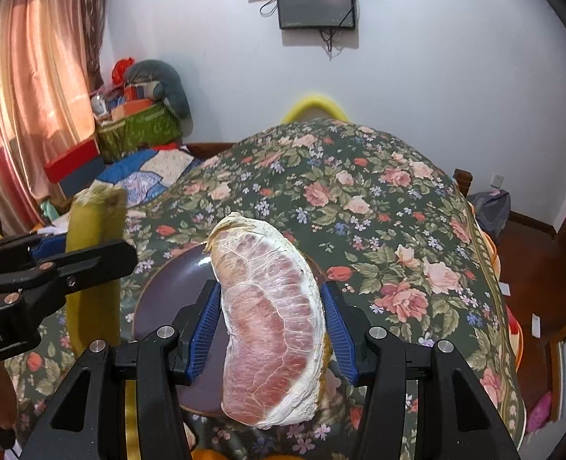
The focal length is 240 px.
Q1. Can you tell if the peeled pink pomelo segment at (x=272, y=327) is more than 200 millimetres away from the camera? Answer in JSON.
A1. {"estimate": false}

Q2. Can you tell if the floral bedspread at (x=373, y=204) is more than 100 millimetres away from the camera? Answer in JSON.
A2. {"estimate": true}

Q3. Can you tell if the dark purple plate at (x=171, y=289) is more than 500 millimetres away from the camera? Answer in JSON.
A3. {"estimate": false}

